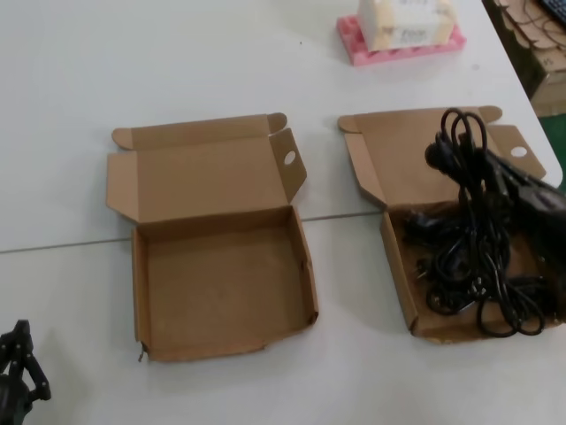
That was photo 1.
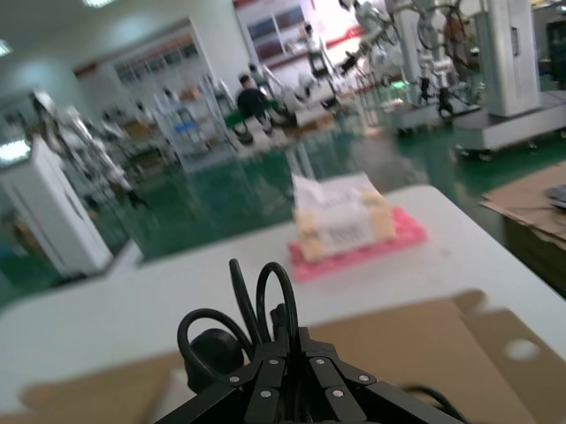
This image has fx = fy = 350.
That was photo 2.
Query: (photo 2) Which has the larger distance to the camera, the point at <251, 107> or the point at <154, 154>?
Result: the point at <154, 154>
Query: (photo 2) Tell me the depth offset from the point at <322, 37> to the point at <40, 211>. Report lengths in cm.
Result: approximately -361 centimeters
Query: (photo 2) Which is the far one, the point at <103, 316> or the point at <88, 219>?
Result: the point at <88, 219>
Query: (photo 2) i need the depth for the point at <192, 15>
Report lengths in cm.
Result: approximately 583 centimeters
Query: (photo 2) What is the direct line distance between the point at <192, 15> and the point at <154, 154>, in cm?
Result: approximately 244 centimeters
